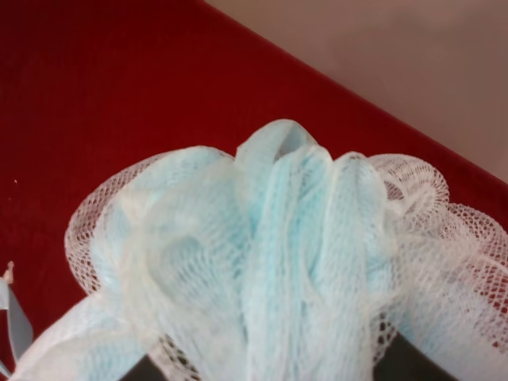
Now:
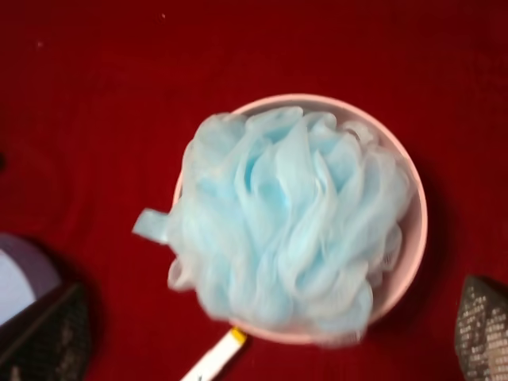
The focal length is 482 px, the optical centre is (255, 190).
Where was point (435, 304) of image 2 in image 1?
out of view
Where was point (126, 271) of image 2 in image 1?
out of view
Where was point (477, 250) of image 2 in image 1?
out of view
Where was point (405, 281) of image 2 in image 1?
out of view
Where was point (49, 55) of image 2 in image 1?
[24, 194]
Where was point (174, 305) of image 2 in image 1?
out of view
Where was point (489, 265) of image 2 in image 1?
out of view
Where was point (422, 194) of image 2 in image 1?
out of view
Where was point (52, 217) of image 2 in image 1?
out of view
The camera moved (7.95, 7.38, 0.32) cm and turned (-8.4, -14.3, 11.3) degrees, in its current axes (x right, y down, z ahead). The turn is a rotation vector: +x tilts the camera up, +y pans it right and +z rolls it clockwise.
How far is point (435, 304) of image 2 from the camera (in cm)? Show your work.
Match in image 1: out of view, so can't triangulate
Depth by eye ~ 35.3 cm
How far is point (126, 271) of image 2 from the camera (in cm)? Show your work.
Match in image 1: out of view, so can't triangulate
Depth by eye ~ 37.1 cm
